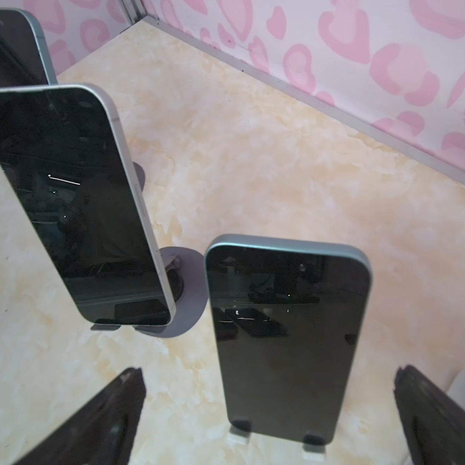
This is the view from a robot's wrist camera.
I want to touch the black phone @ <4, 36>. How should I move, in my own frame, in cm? 19.7 centimetres left, then 12.4 centimetres up, then 17.0 centimetres forward
